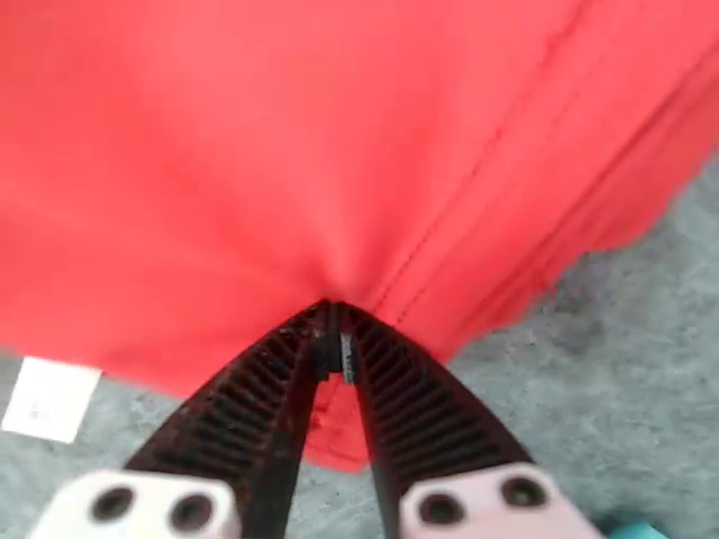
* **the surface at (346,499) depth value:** 16.4cm
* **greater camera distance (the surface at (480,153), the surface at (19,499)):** The surface at (19,499)
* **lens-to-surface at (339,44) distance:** 10.3cm
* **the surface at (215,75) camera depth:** 10.9cm
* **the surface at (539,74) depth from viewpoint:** 10.0cm
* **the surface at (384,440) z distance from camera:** 8.9cm
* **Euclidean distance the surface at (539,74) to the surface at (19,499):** 21.2cm
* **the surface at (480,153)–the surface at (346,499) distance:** 11.8cm
